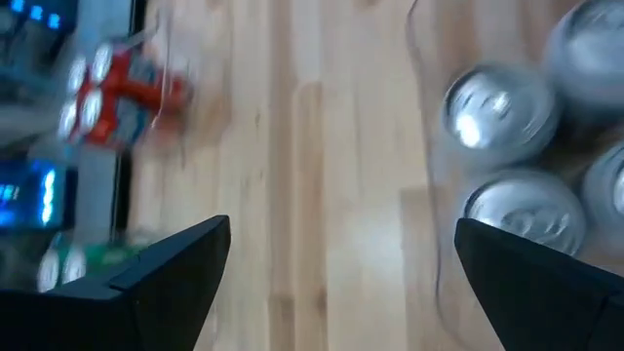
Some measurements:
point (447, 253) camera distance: 29.9 centimetres
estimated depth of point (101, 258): 38.9 centimetres
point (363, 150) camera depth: 35.6 centimetres
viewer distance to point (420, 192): 31.8 centimetres
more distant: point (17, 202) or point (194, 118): point (17, 202)
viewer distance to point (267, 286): 39.4 centimetres
